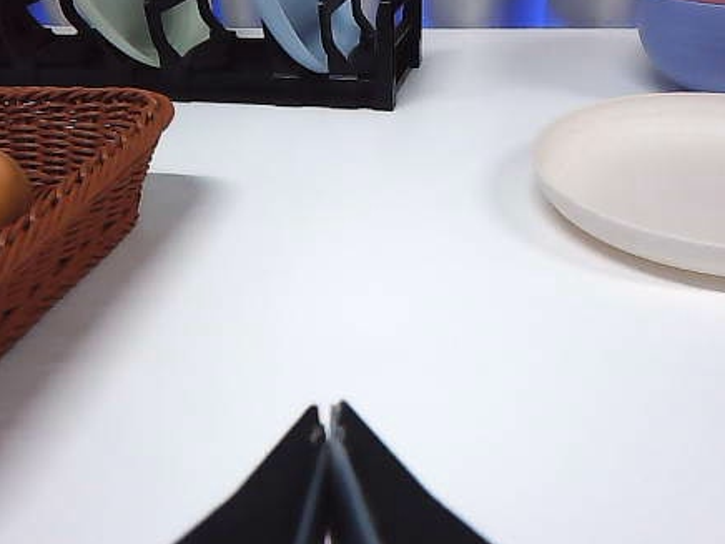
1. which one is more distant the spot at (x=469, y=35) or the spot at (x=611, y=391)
The spot at (x=469, y=35).
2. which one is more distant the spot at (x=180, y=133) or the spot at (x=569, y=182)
The spot at (x=180, y=133).
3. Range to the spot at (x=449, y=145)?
0.503 m.
